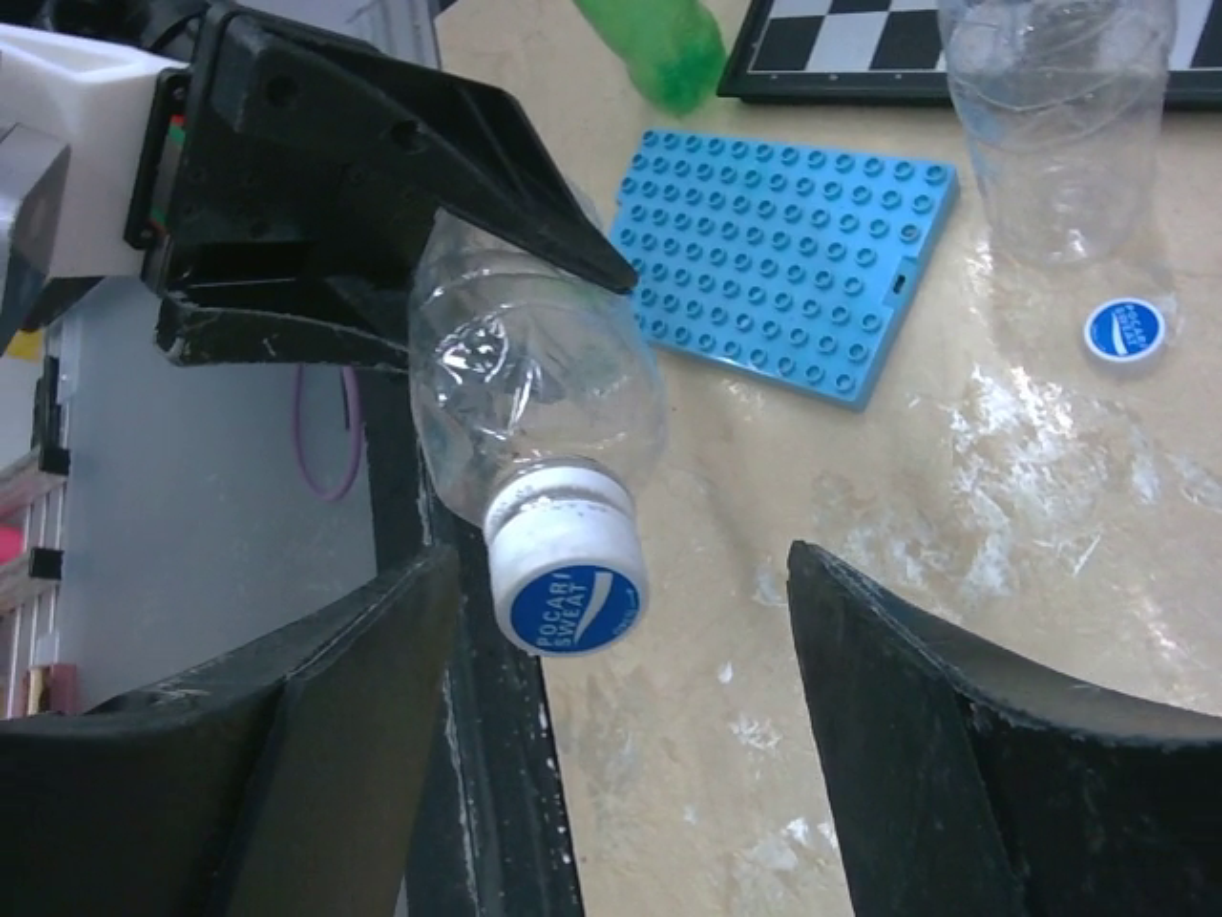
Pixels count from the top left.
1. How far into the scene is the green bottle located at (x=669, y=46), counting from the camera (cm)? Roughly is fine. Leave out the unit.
43
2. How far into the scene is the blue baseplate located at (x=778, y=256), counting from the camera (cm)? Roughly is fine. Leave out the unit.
39
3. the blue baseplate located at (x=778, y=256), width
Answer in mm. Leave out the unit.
125
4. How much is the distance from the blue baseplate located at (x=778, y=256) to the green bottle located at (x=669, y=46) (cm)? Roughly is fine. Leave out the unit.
14
